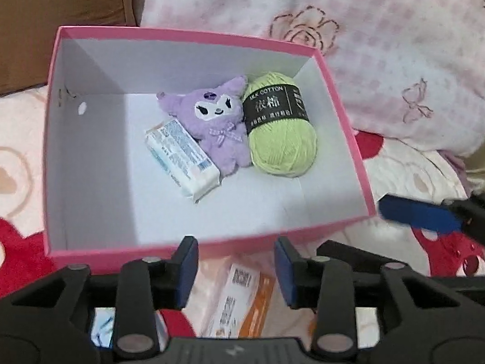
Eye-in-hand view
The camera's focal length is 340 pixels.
- If a strip of tape covers one side edge of the picture far enough to hide the white tissue packet at column 183, row 158 but not the green yarn ball, which edge is it on: left or right?
= left
- Which side of the green yarn ball is the inner side, facing the white tissue packet at column 183, row 158, in the image, right or left?
= left
- With y growing downward, would a filter keeping objects whose y is greater than the y of the green yarn ball keep the orange-and-white packet at column 243, row 304?
= yes
